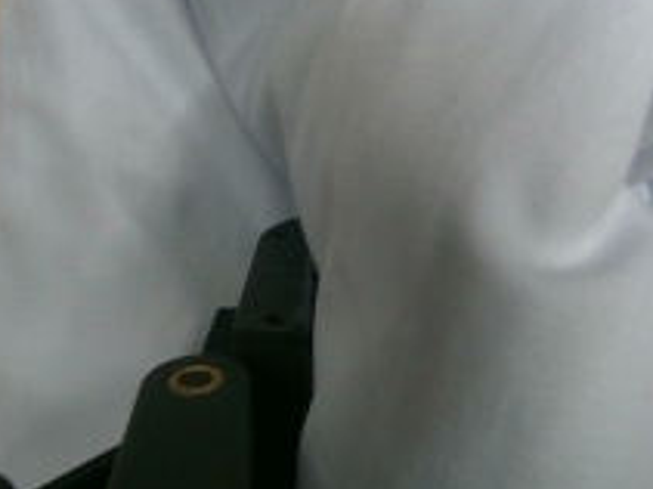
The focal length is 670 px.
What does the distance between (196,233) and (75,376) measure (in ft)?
0.093

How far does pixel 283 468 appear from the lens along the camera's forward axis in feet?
0.264

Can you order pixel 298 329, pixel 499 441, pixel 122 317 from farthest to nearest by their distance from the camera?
pixel 122 317, pixel 298 329, pixel 499 441

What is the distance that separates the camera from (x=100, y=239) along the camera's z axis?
10.8cm

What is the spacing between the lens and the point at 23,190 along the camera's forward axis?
0.354 ft

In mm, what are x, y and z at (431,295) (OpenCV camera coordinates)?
(10, 5, 63)

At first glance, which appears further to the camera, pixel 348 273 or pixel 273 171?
pixel 273 171

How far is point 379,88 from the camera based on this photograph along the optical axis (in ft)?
0.231

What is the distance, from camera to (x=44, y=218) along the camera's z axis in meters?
0.107

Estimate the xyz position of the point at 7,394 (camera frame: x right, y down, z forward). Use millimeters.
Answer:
(-47, 22, 101)

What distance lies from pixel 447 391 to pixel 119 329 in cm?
6.2

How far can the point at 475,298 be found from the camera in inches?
2.36

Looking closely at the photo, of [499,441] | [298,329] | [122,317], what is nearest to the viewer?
[499,441]

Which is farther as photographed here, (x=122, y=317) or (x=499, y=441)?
(x=122, y=317)

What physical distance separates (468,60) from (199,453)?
0.046 m

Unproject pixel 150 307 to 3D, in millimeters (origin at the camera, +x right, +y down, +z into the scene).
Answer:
(-28, 10, 107)

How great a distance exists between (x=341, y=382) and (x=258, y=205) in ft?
0.157

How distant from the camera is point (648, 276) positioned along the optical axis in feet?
0.202

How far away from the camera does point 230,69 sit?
112 millimetres

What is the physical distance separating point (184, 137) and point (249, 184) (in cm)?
1.4

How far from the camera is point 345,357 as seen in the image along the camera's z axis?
72 mm

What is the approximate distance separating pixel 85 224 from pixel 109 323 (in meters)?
0.016

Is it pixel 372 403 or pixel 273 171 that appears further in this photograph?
pixel 273 171
